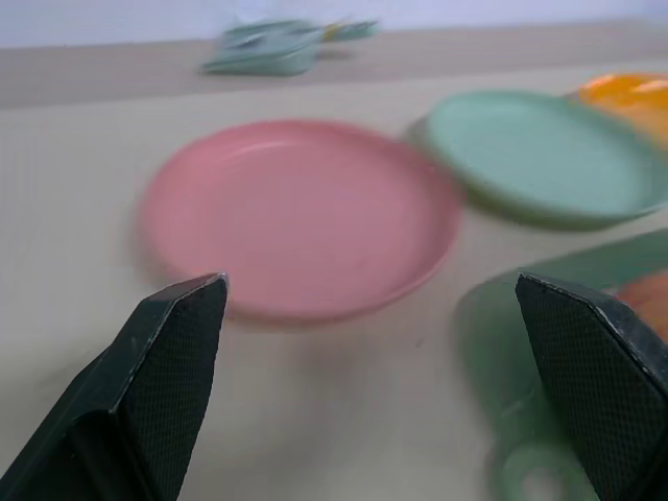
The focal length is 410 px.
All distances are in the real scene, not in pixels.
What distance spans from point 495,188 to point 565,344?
22.3 centimetres

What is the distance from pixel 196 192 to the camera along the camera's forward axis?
0.28 m

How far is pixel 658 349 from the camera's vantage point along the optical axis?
6.4 centimetres

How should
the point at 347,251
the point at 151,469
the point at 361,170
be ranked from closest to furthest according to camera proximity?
1. the point at 151,469
2. the point at 347,251
3. the point at 361,170

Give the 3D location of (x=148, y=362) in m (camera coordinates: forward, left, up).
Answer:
(0.063, 0.029, -0.017)

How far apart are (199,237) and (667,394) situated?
23.0 cm

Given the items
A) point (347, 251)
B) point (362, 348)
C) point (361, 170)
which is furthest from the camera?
point (361, 170)

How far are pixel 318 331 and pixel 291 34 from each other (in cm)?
43.7

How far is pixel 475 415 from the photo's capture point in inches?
7.04

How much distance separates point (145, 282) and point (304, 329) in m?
0.09

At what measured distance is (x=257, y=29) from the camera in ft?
1.81

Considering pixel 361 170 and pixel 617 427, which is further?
pixel 361 170

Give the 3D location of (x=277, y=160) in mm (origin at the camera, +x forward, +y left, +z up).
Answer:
(319, 44, 71)

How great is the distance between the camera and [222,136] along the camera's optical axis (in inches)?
12.56

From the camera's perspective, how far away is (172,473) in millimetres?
68

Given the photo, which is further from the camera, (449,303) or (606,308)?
(449,303)

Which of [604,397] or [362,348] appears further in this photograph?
[362,348]

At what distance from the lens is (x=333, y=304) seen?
0.710 feet

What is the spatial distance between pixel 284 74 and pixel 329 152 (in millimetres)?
201

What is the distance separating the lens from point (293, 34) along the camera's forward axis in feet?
1.67

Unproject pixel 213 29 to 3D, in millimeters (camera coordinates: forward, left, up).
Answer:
(556, 164, 304)

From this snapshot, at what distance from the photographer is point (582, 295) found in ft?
0.25

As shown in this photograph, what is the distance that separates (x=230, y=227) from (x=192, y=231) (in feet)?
0.07
